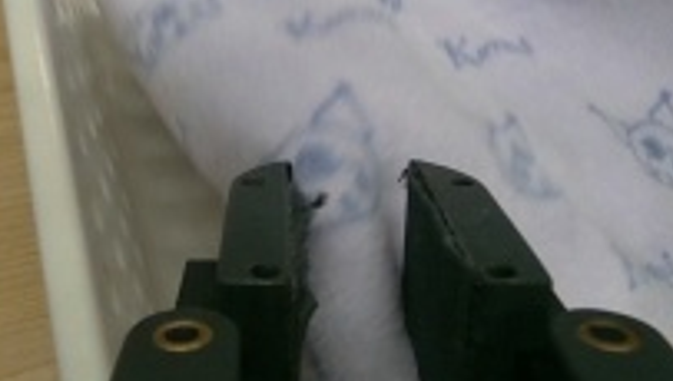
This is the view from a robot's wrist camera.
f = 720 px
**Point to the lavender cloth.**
[568, 34]

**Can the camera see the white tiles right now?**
nope

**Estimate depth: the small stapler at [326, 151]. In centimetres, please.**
I don't see the small stapler anywhere in the frame.

